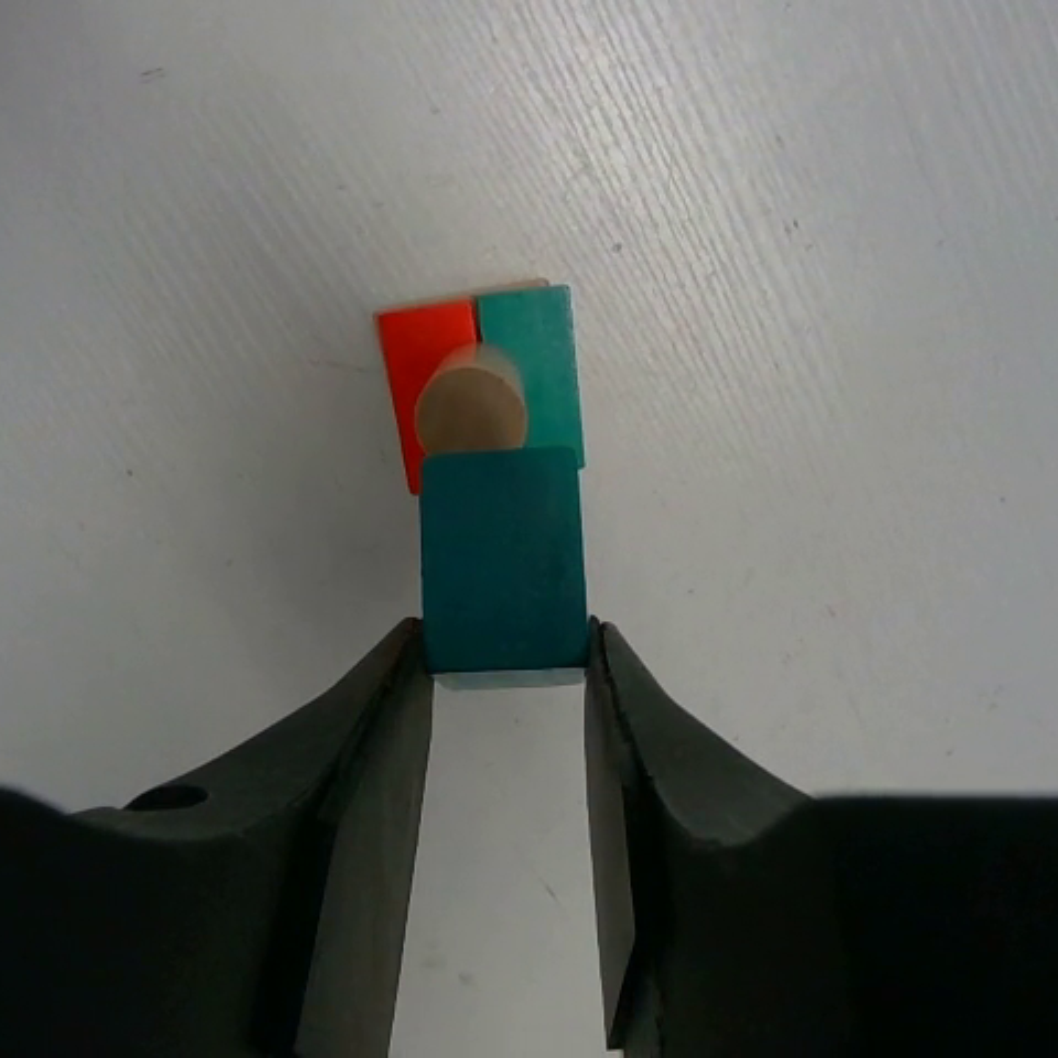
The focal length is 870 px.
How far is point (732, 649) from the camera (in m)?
0.30
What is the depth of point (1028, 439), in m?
0.28
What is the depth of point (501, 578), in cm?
13.4
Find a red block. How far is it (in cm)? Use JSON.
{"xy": [422, 336], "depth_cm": 22.9}
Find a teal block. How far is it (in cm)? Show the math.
Position in the image: (499, 512)
Edge pixels: (498, 452), (507, 672)
Apparent size = sqrt((507 - 498)^2 + (672 - 452)^2) = 220 px
True size ≈ 3.4 cm
Distance = focal length * true size / apparent size = 870 * 3.4 / 220 = 13.4 cm
